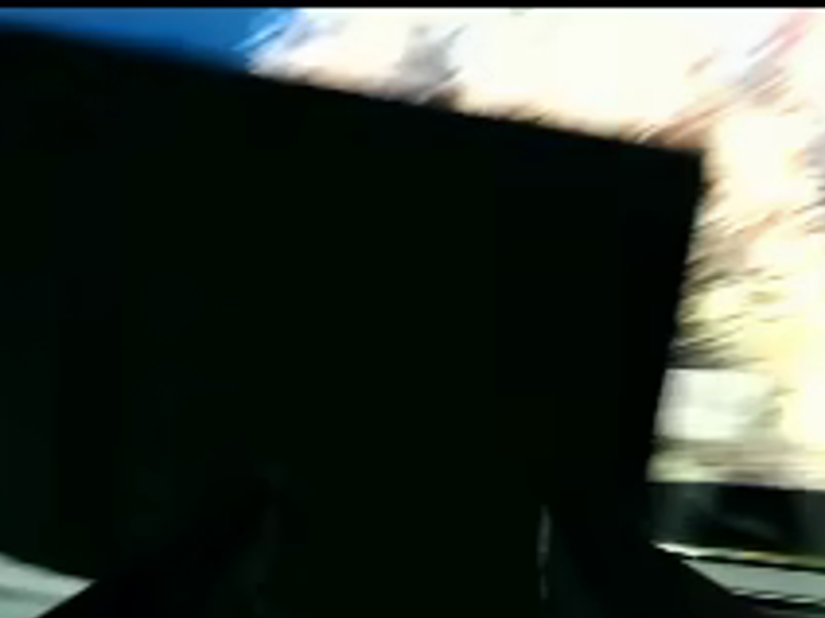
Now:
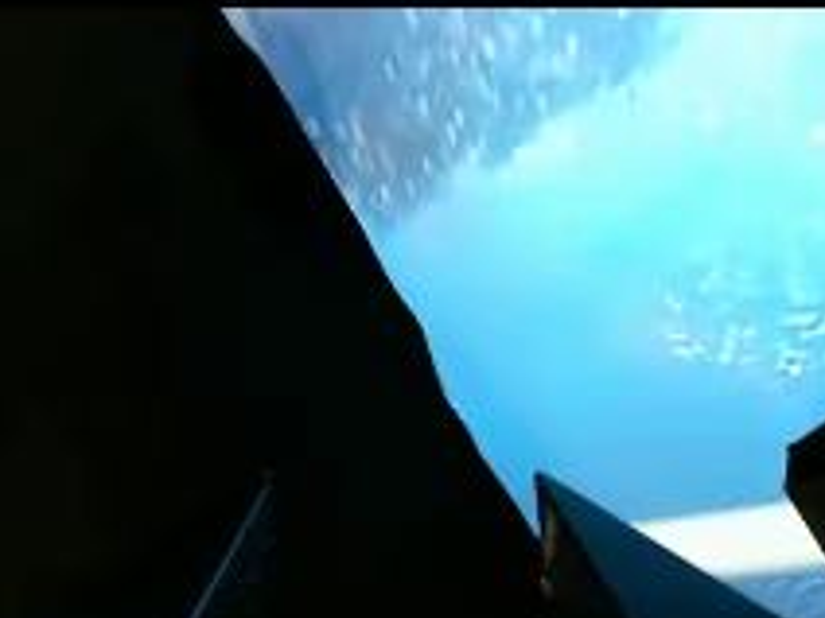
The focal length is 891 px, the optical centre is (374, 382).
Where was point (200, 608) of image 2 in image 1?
on the gripper
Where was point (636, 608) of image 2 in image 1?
on the gripper
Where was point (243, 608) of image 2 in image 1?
on the gripper
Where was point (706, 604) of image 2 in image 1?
on the gripper
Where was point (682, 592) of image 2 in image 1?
on the gripper
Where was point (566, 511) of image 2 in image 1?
on the gripper
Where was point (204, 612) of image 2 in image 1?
on the gripper
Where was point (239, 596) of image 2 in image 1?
on the gripper
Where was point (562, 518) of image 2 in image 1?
on the gripper
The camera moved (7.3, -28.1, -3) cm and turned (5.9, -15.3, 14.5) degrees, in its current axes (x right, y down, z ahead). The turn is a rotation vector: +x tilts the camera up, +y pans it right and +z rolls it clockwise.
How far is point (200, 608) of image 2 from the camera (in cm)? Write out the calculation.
Match in image 1: it moves with the camera, so can't triangulate
Estimated depth ≈ 12.0 cm
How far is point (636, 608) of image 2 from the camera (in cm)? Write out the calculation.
Match in image 1: it moves with the camera, so can't triangulate
Estimated depth ≈ 11.6 cm
